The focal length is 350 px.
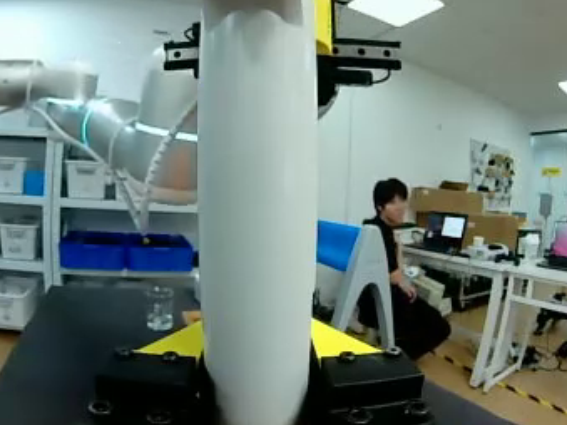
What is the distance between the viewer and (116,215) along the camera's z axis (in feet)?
8.079

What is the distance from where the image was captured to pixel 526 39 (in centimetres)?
246.4

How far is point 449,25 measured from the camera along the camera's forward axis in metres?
2.594

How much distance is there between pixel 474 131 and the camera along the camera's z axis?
13.521 ft

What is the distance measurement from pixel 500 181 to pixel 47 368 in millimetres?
5419

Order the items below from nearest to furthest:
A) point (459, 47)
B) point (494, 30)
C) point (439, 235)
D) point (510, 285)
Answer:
1. point (510, 285)
2. point (439, 235)
3. point (494, 30)
4. point (459, 47)

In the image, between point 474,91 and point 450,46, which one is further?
point 474,91

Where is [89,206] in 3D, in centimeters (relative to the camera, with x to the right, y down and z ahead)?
(-116.6, -2.5, 190.3)

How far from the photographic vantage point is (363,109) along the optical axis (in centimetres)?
334.0

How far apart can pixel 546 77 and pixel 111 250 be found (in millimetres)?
4797

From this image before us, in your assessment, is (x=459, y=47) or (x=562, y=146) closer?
(x=459, y=47)

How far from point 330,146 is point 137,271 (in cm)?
203.2

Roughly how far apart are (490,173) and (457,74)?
4.877ft

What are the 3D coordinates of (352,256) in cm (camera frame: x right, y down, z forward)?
(9.3, 6.0, 47.3)

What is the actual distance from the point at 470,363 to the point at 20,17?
4.260 m

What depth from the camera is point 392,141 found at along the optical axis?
3.516 metres

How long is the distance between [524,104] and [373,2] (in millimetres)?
3611

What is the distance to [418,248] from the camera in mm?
2198

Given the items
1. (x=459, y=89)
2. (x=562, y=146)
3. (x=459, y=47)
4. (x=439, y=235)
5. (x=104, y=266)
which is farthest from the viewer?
(x=562, y=146)

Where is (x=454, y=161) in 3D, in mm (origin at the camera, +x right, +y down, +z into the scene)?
(2104, -600, 3953)

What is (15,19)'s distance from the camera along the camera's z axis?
1.917 metres

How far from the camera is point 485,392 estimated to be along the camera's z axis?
160.8cm

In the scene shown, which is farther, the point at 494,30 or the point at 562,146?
the point at 562,146
